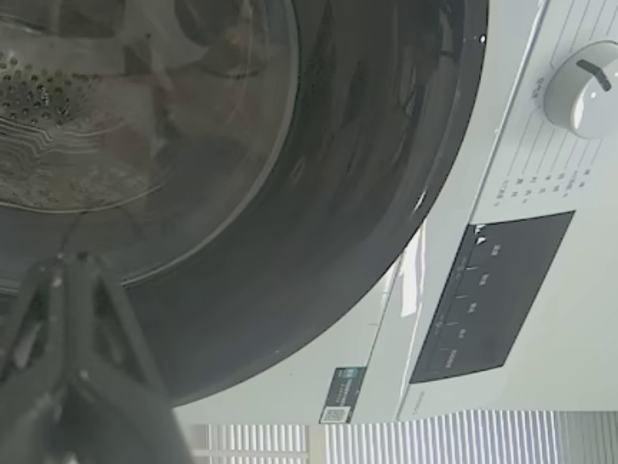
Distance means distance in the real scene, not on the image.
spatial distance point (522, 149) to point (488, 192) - 3 centimeters.
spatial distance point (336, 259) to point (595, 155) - 20 centimeters.
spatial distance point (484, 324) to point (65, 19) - 39 centimeters.
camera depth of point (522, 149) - 52 centimeters.
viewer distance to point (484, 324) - 61 centimeters.
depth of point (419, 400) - 64 centimeters.
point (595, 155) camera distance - 55 centimeters.
